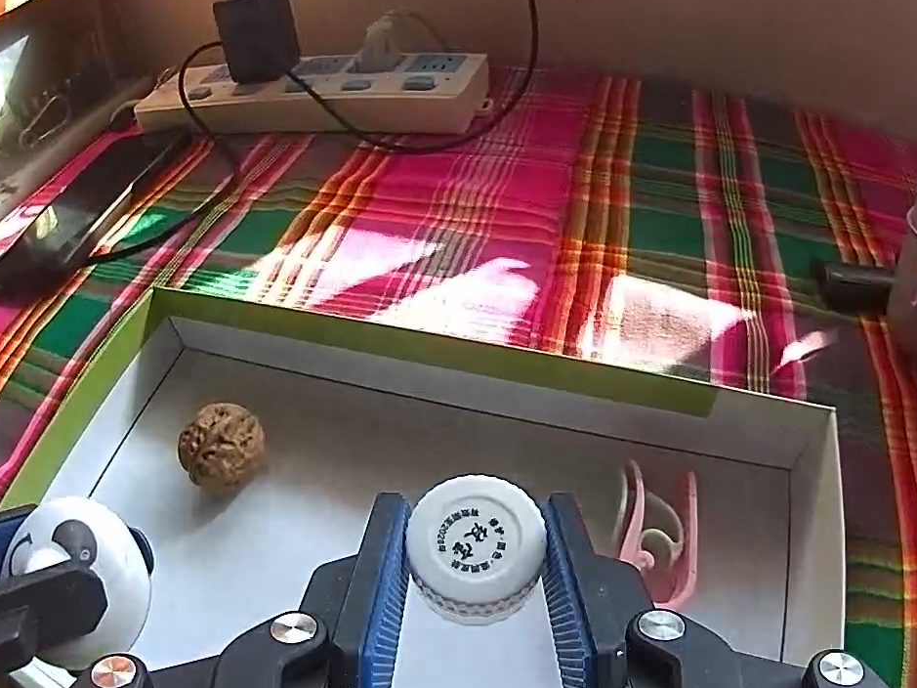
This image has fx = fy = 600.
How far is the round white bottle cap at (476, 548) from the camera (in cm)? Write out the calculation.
Actual span ≈ 2.8 cm
Edge pixels: (476, 475), (476, 622)
Span in pixels = 622 - 475 = 147 px
Depth = focal length × actual span / span in pixels = 600 × 2.8 / 147 = 11.4 cm
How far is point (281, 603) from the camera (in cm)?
16.4
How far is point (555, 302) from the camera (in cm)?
23.9
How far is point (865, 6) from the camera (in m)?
0.287
